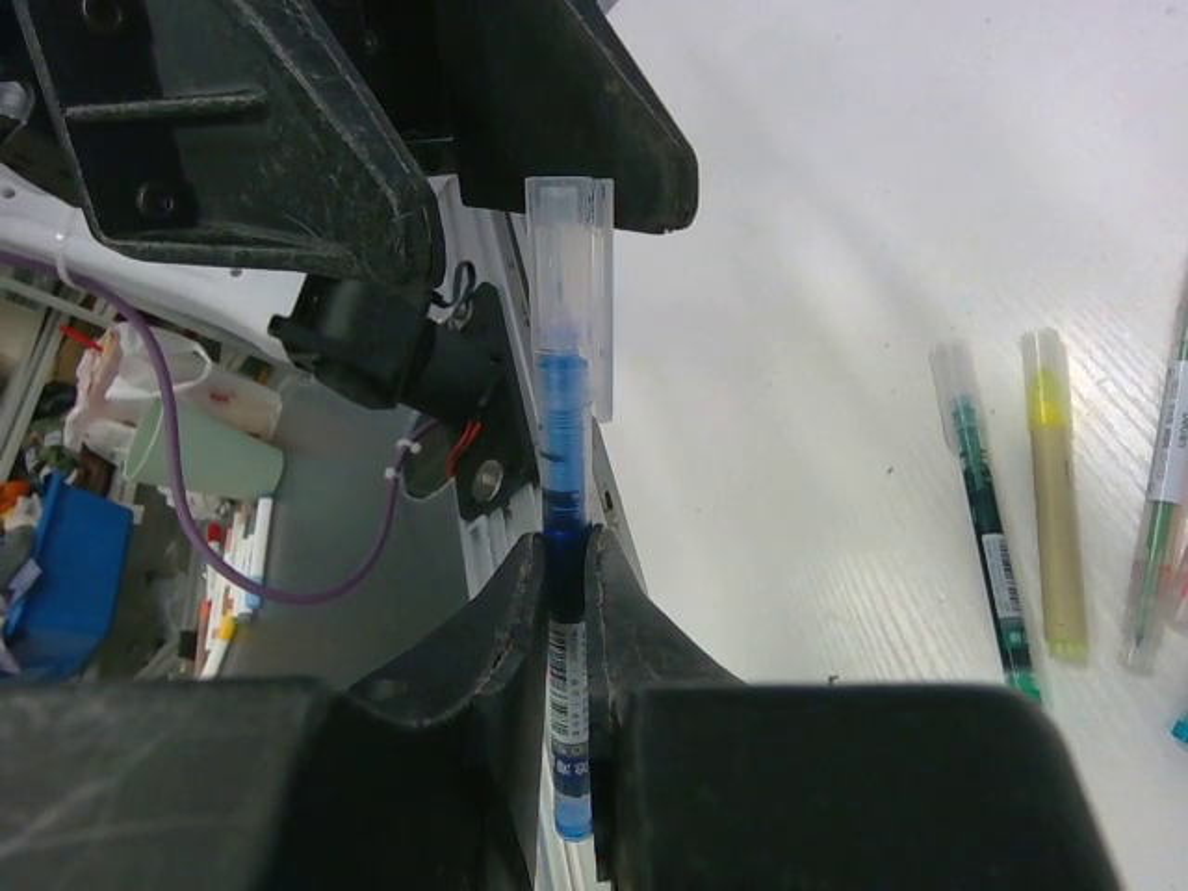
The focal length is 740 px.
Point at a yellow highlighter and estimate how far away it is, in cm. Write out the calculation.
Position in the image: (1045, 361)
Opposite edges: (1042, 331), (1068, 659)
Size in the image = √((1068 - 1042)² + (659 - 331)²) = 329 px
Actual size ≈ 11.7 cm
Depth = focal length × actual size / size in the image = 740 × 11.7 / 329 = 26.3 cm
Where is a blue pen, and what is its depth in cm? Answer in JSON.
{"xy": [570, 208], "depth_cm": 12.1}
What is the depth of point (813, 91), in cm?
40.8
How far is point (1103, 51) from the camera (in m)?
0.298
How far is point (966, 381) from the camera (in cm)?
29.0
